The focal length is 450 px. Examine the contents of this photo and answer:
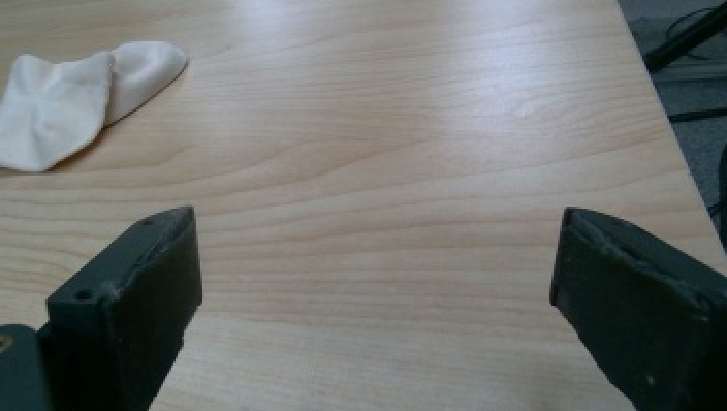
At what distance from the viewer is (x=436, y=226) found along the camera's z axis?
0.153m

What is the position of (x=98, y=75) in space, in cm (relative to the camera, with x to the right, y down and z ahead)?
(-14.5, -7.1, 23.6)

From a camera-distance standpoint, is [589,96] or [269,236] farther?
[589,96]

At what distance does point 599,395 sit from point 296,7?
0.276 m

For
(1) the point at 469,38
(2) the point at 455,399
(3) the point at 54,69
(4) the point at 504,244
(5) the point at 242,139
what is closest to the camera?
(2) the point at 455,399

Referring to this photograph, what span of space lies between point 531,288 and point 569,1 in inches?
7.00

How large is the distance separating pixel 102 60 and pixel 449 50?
0.609ft

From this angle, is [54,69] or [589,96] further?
[54,69]

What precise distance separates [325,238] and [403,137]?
5.8cm

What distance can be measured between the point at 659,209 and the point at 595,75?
0.076 metres

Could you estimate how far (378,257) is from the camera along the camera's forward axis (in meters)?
0.148

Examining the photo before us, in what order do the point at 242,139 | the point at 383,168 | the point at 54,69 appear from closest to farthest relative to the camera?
1. the point at 383,168
2. the point at 242,139
3. the point at 54,69

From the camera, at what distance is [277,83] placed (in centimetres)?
23.3

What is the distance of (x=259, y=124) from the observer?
211 millimetres

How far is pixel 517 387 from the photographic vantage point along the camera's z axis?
0.116m

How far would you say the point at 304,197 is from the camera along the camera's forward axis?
173mm

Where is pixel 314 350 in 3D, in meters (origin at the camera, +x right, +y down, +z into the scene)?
(-0.014, 0.043, 0.131)

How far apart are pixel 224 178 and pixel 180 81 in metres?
0.102

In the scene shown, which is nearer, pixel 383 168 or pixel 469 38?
pixel 383 168

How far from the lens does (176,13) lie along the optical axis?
33.1cm

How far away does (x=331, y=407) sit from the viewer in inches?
4.70

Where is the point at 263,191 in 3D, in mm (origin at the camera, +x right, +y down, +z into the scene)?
(-41, -6, 179)

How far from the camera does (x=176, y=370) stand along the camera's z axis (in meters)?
0.132
